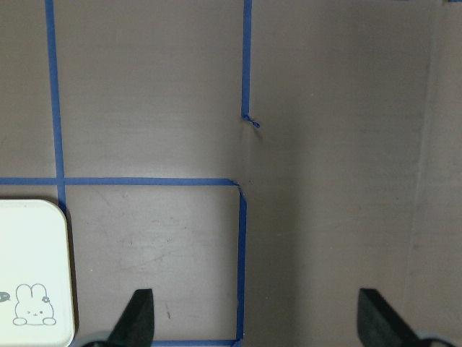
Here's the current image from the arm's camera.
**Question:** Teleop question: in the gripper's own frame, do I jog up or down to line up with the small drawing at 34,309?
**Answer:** down

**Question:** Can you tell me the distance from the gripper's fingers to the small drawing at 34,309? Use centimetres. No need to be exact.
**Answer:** 44

